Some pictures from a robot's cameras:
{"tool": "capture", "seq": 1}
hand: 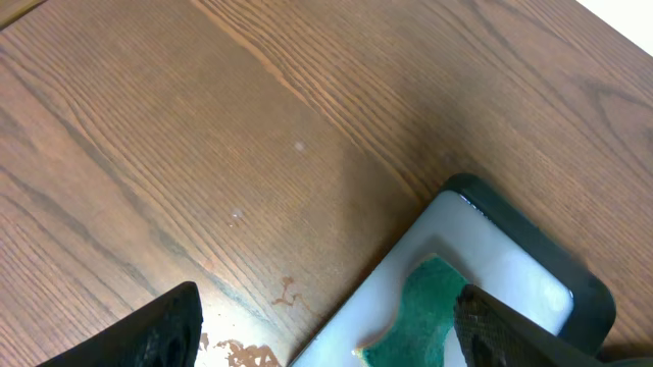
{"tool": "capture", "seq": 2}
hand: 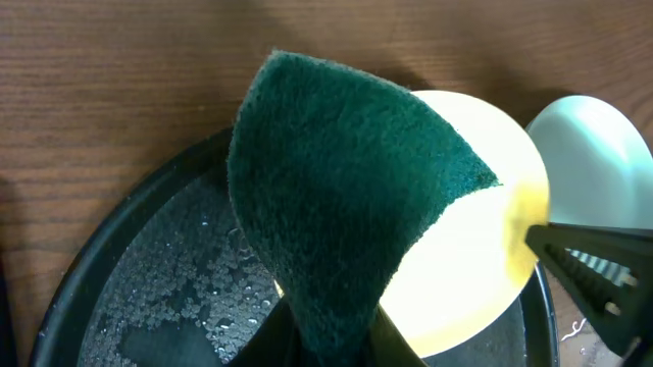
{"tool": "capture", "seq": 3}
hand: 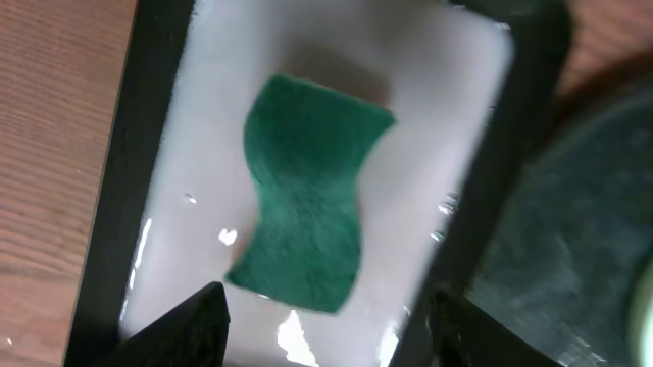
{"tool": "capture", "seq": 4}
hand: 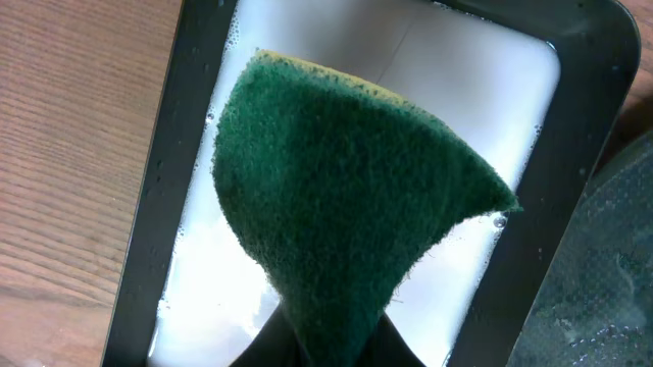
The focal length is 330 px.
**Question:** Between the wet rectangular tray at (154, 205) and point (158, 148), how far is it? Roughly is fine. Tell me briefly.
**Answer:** Around 3 cm, point to point.

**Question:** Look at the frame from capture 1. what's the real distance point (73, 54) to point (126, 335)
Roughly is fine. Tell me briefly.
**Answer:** Approximately 41 cm.

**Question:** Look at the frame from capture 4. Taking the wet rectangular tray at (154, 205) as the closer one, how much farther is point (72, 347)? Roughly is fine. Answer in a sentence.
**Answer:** It's 5 cm farther away.

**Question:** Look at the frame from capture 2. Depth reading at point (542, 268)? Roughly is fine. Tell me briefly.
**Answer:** Around 27 cm.

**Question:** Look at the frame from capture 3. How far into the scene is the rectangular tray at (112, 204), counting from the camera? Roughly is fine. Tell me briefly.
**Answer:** Around 16 cm.

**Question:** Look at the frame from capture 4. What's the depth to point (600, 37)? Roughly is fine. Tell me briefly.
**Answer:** Somewhere near 15 cm.

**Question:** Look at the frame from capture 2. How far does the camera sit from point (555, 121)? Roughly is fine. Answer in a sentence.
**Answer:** Point (555, 121) sits about 32 cm away.

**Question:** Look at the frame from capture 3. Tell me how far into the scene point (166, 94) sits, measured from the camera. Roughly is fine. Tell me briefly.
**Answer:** Close to 17 cm.

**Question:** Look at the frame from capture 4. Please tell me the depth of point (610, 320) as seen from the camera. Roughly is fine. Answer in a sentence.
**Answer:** The depth is 19 cm.

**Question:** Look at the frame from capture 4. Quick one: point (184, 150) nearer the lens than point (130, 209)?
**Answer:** yes

